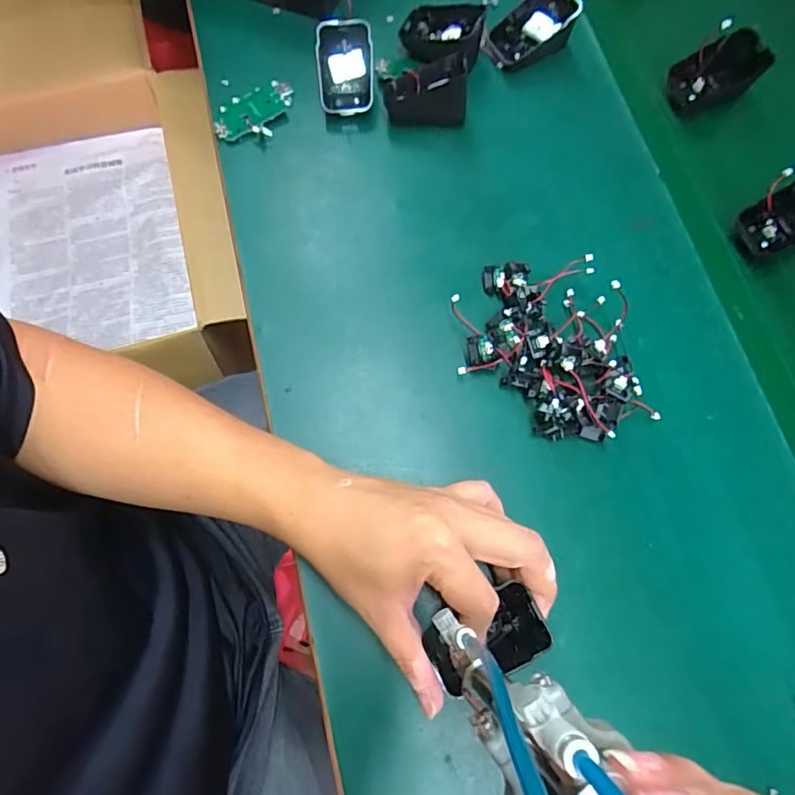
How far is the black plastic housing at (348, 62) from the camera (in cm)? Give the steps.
Edges: (342, 20), (348, 118)
Actual span ≈ 8.2 cm
Span in pixels = √((348 − 342)² + (118 − 20)²) = 98 px
Focal length ≈ 540 px
Depth = focal length × actual span ÷ span in pixels = 540 × 8.2 ÷ 98 = 45.2 cm
